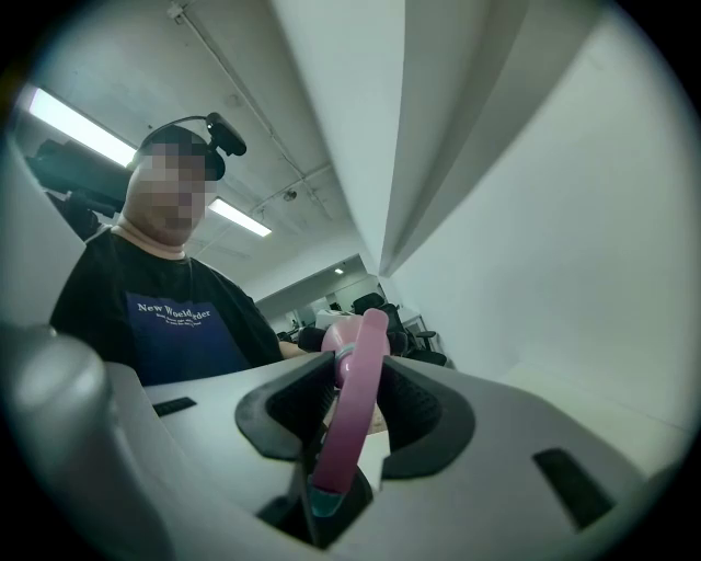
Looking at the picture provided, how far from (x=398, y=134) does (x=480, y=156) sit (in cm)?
21.4

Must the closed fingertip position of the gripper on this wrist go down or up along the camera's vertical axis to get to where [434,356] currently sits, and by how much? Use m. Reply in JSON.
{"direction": "down", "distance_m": 0.645}

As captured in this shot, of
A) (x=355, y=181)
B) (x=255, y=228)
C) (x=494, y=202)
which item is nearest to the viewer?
(x=494, y=202)

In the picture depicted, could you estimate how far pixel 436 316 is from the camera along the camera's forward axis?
3.999 feet

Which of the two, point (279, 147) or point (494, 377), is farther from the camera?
point (279, 147)

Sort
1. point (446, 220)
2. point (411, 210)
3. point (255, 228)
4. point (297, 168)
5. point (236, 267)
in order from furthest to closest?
point (236, 267) → point (255, 228) → point (297, 168) → point (411, 210) → point (446, 220)

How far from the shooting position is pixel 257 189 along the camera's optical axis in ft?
7.12

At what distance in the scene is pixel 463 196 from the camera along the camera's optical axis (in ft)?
1.42

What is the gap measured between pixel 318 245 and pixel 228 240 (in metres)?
2.11

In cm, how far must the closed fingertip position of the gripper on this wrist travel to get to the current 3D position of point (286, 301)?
538.1

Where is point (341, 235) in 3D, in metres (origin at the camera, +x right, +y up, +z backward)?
(-0.307, 0.950, -3.676)

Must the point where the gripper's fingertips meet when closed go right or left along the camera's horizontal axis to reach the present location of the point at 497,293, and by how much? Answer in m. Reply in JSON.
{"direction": "right", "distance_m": 0.485}

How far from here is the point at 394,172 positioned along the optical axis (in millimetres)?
446

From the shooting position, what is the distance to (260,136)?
1480 millimetres

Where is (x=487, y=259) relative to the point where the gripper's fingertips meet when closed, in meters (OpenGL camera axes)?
(0.436, 0.110, -0.341)

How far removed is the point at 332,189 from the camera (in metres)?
2.75

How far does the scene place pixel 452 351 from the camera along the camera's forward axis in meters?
1.10

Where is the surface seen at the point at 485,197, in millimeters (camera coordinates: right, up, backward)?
(353, 213, -351)

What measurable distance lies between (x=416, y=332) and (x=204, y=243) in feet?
14.06

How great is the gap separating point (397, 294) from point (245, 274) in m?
3.83

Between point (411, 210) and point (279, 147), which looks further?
point (279, 147)

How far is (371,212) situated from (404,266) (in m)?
0.75

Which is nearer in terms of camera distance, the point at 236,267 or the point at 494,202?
the point at 494,202

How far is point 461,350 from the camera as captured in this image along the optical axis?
92.2 cm

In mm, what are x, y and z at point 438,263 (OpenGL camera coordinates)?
(452, 71, -833)

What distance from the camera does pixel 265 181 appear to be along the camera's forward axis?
2182 millimetres

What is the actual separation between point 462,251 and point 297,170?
224.0cm
